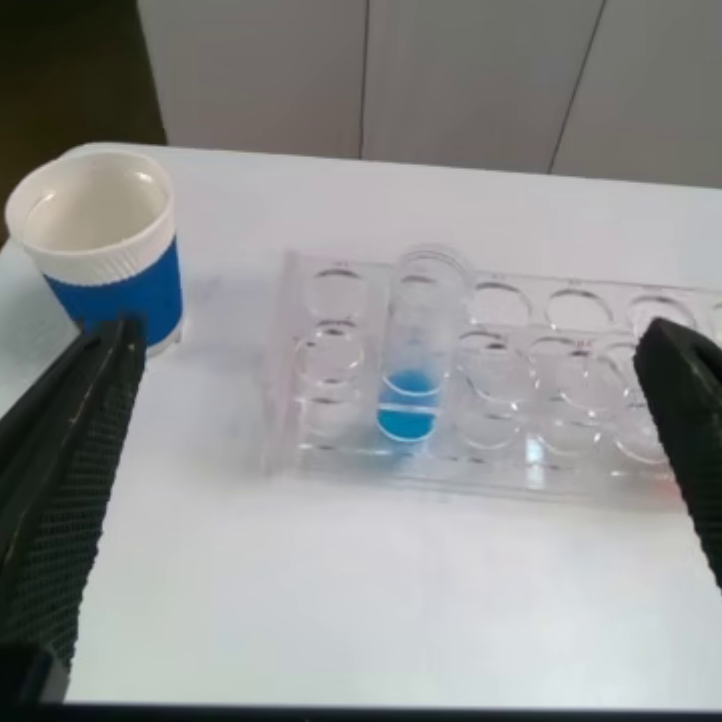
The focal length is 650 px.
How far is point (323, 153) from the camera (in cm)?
135.0
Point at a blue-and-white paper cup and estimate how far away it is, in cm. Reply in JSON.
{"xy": [93, 203], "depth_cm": 32.9}
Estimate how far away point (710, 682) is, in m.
0.264
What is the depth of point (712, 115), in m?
1.033
